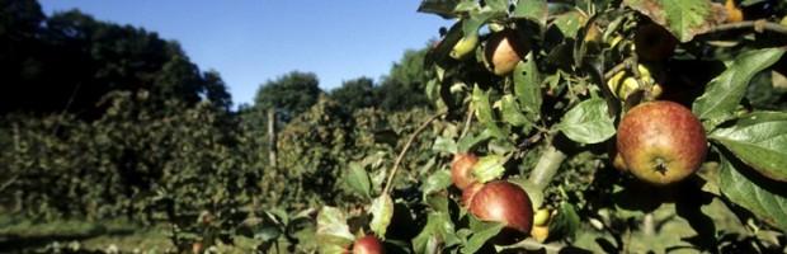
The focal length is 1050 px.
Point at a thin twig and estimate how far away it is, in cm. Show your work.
Location: (406, 149)
Endpoints: (382, 192), (441, 112)
Span in pixels = √((441 − 382)² + (192 − 112)²) = 99 px
Real span ≈ 10.1 cm
Distance = focal length × real span / span in pixels = 1050 × 10.1 / 99 = 107.1 cm
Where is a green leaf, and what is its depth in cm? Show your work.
Location: (733, 85)
Endpoints: (700, 118), (769, 48)
Span in pixels = √((769 − 700)² + (118 − 48)²) = 98 px
Real span ≈ 8.2 cm
Distance = focal length × real span / span in pixels = 1050 × 8.2 / 98 = 87.9 cm
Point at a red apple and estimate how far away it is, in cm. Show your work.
Location: (661, 142)
Endpoints: (618, 128), (705, 154)
Span in pixels = √((705 − 618)² + (154 − 128)²) = 91 px
Real span ≈ 7.4 cm
Distance = focal length × real span / span in pixels = 1050 × 7.4 / 91 = 85.4 cm
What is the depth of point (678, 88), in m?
1.015
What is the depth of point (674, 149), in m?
0.864
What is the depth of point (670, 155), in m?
0.869
